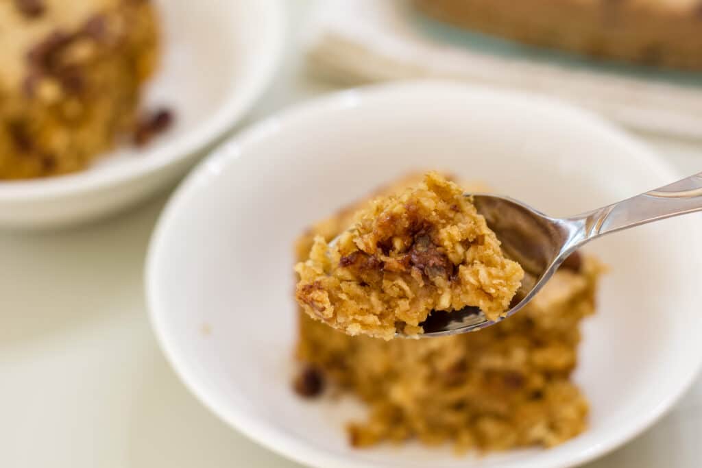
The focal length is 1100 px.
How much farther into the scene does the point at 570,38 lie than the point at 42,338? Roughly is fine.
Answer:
3 inches
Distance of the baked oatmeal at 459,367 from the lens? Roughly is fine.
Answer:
11 inches
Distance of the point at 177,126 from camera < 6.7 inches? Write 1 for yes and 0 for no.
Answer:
0
